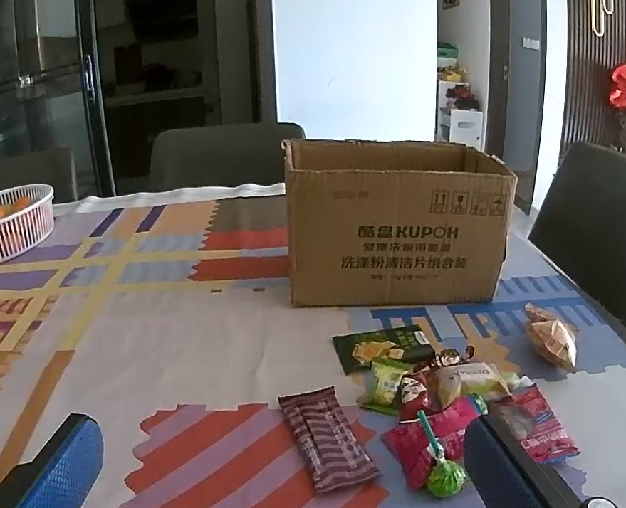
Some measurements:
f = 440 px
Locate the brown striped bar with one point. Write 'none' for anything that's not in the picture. (330, 442)
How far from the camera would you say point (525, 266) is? Approximately 554 millimetres
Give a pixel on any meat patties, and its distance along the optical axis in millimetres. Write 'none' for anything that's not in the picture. none
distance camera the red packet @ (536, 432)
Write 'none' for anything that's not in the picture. Approximately 276 millimetres
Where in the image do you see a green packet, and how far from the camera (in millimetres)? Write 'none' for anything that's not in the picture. (384, 346), 388 millimetres
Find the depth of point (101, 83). Approximately 1567 millimetres
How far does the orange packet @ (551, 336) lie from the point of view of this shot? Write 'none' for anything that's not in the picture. Approximately 357 millimetres
